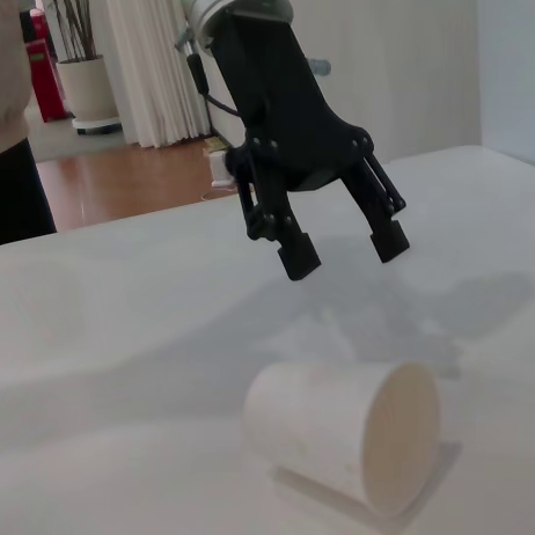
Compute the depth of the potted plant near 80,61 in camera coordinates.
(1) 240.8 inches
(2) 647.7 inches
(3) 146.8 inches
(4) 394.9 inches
3
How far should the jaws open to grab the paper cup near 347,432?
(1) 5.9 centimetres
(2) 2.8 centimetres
1
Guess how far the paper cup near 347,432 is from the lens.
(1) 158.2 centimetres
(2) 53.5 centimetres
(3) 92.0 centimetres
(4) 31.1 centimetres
4
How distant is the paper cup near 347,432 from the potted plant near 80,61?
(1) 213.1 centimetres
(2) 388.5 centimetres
2
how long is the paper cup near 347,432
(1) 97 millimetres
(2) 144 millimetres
1
